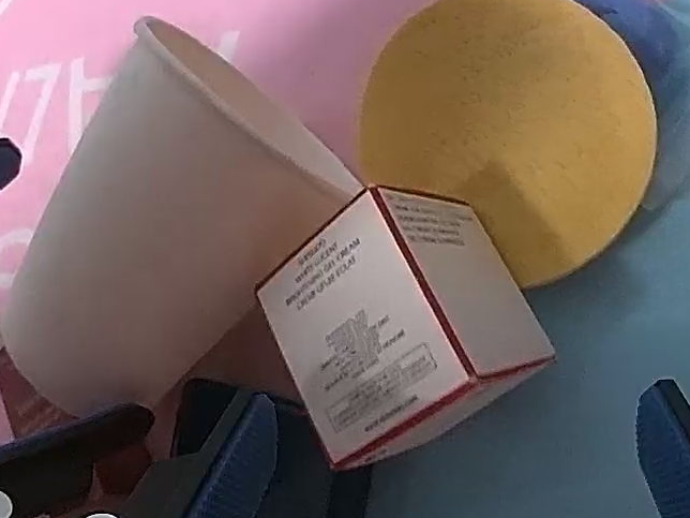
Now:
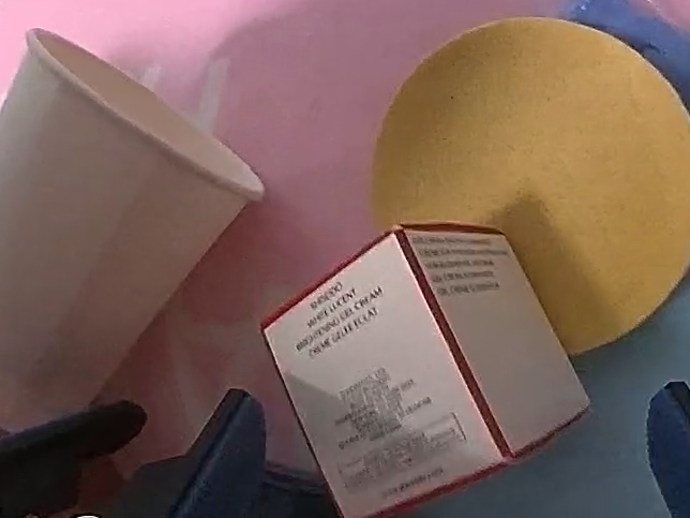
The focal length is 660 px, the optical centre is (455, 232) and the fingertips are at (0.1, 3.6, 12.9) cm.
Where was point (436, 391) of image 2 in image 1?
[409, 325]
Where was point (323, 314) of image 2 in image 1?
[308, 269]
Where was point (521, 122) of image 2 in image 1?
[486, 76]
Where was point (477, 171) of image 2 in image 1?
[447, 120]
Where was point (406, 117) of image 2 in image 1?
[385, 76]
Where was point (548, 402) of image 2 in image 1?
[512, 337]
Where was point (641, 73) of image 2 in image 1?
[594, 29]
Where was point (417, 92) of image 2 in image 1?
[395, 53]
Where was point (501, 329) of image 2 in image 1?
[468, 275]
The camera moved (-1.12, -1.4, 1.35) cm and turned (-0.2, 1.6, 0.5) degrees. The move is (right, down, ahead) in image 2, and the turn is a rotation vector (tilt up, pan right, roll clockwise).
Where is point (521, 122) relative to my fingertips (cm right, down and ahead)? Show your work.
In image 1: (486, 76)
Lens distortion: small
Without the rotation = (486, 76) rotated by (0.2, -1.6, -0.5) degrees = (466, 74)
Shift in x = 466 - 521 = -55 px
Pixels from centre = 466 - 455 = 11 px
Depth = (focal length * move right - pixels from centre * move ahead) / shift = (660 * (-1.12) - 11 * 1.35) / (-55) = (-739.2 - 14.85) / (-55) = -754.05 / (-55) = 13.7 cm
Right of the camera = (x - centre x) * depth / focal length = (521 - 455) * 13.7 / 660 = 1.4 cm
Down from the camera = (y - centre y) * depth / focal length = (122 - 232) * 13.7 / 660 = -2.3 cm
From the fingertips = (right, down, depth) - fingertips = (1.4, -2.3, 13.7) - (0.1, 3.6, 12.9) = (1.3, -5.9, 0.8) cm
Would the fingertips close on that exact spot? no
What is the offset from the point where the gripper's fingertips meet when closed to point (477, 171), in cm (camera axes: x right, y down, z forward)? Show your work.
In image 1: (447, 120)
Lens distortion: small
Without the rotation = (447, 120) rotated by (0.2, -1.6, -0.5) degrees = (428, 118)
Shift in y = 118 - 171 = -53 px
Pixels from centre = 118 - 232 = -114 px
Depth = (focal length * move down - pixels from centre * move ahead) / shift = (660 * (-1.4) - (-114) * 1.35) / (-53) = (-924 - (-153.9)) / (-53) = -770.1 / (-53) = 14.5 cm
Right of the camera = (x - centre x) * depth / focal length = (477 - 455) * 14.5 / 660 = 0.5 cm
Down from the camera = (y - centre y) * depth / focal length = (171 - 232) * 14.5 / 660 = -1.3 cm
From the fingertips = (right, down, depth) - fingertips = (0.5, -1.3, 14.5) - (0.1, 3.6, 12.9) = (0.4, -4.9, 1.6) cm
Would the fingertips close on that exact spot? no
